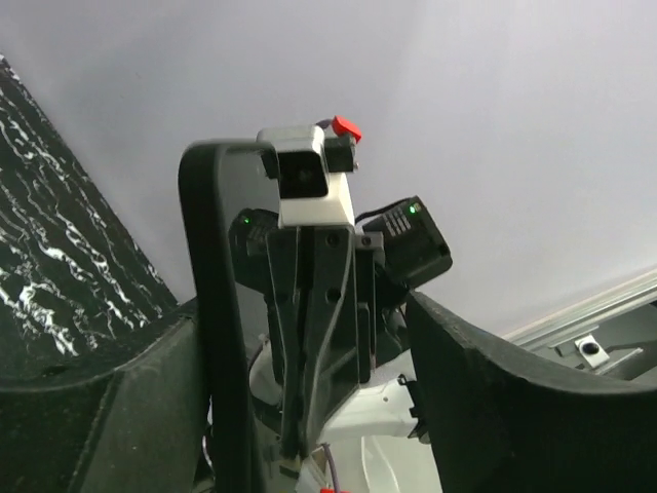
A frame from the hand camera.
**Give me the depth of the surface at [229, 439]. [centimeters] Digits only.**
12.0

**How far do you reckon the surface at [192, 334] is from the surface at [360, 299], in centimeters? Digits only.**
15.9

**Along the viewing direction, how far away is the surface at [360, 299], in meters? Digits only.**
0.255

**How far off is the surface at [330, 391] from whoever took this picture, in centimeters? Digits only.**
22.5

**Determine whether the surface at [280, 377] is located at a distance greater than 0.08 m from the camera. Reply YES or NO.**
YES

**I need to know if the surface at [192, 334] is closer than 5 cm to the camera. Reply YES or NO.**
NO

